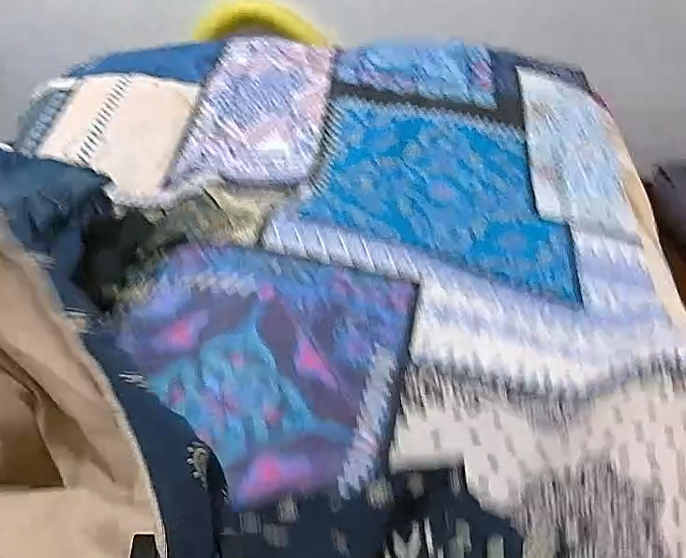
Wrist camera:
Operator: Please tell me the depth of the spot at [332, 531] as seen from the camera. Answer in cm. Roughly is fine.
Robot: about 25 cm
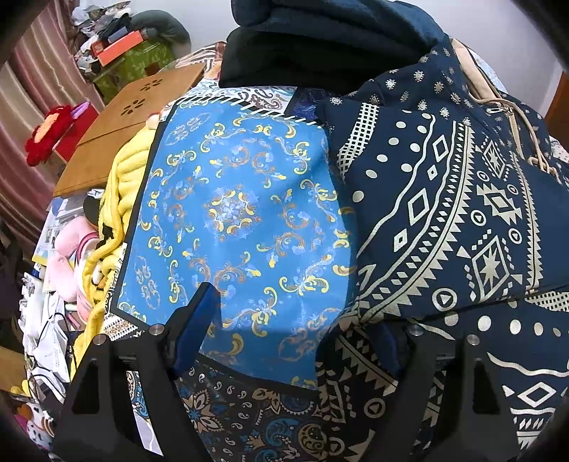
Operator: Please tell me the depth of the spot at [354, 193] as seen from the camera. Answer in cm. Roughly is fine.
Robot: about 13 cm
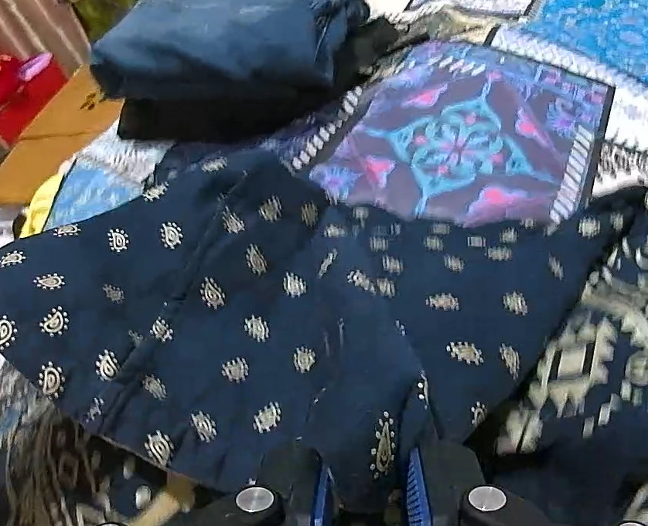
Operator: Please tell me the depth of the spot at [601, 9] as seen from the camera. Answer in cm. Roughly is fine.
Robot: about 47 cm
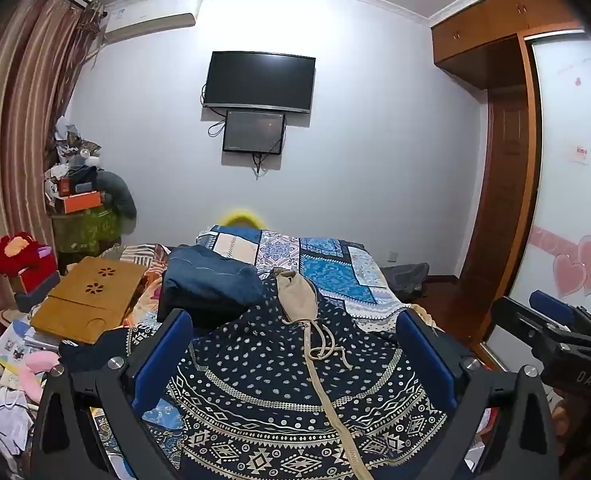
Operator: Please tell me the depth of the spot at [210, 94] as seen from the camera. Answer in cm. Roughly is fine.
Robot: about 135 cm
